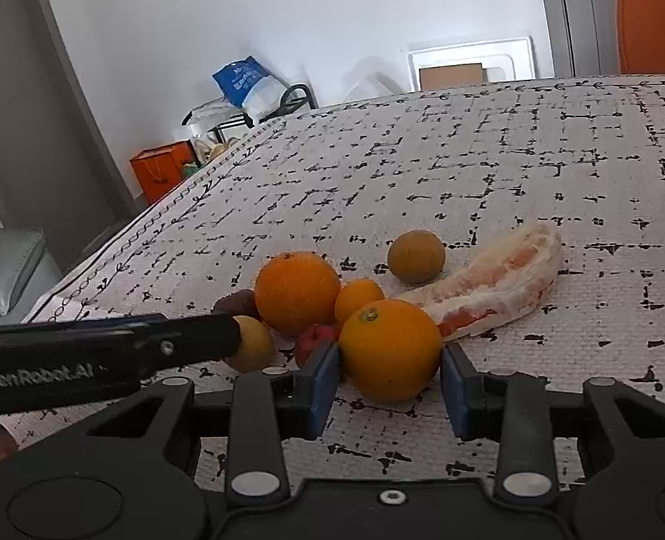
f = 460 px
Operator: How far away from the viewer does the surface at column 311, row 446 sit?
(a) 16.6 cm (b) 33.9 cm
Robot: a
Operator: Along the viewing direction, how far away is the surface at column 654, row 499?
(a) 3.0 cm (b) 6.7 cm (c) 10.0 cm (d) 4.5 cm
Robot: d
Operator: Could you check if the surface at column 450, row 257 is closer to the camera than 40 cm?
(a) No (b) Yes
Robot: b
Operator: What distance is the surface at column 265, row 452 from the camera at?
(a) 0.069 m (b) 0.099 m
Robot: a
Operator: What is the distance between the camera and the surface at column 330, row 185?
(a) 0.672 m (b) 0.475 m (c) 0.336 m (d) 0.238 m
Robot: c
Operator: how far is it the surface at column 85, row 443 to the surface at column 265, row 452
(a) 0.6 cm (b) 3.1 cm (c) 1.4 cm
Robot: b
